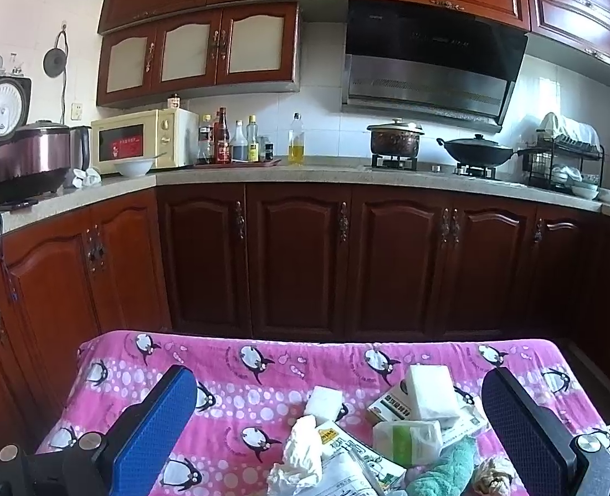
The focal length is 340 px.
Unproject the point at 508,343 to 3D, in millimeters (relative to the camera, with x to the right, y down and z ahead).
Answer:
(352, 162, 499)

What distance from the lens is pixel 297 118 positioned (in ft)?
5.136

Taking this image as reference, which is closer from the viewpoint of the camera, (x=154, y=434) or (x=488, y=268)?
(x=154, y=434)

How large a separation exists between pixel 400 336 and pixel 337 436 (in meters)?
1.152

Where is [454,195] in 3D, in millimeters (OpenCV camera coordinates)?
(578, -215, 1236)

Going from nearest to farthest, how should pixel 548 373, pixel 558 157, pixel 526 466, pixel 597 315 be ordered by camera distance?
1. pixel 526 466
2. pixel 548 373
3. pixel 597 315
4. pixel 558 157

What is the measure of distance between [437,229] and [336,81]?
97.0 centimetres

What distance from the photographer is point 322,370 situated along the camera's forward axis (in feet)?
1.614

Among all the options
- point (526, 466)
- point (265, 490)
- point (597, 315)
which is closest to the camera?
point (526, 466)

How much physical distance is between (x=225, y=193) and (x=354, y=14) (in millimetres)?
1009

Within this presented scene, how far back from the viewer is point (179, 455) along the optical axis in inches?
13.96

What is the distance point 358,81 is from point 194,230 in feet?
3.500

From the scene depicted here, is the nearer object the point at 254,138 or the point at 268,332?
the point at 268,332

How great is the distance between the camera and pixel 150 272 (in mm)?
1319

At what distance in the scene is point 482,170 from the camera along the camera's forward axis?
1.459 metres

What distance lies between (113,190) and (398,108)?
1391 millimetres

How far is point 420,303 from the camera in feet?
4.517

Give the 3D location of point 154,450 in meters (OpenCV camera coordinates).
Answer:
(-0.046, 0.058, 0.080)

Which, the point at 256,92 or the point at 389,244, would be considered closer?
the point at 389,244

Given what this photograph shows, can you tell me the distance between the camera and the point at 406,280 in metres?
1.353

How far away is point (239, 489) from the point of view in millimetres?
312

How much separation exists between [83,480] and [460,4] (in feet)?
5.977

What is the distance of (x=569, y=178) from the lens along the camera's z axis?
4.699ft
